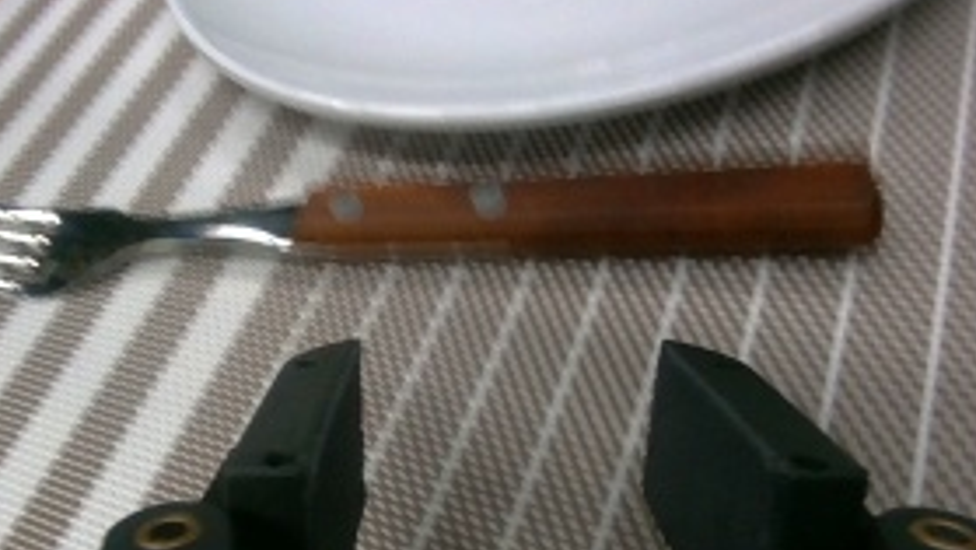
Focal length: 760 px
Q1. How much length does the brown wooden handle have? Answer in centimeters. Round it.
A1. 10

Q2. How much distance separates the camera from the plate? Answer in centimeters. Round it.
A2. 17

Q3. I'd like the distance from the camera to the brown wooden handle. Answer in centimeters. Round it.
A3. 12

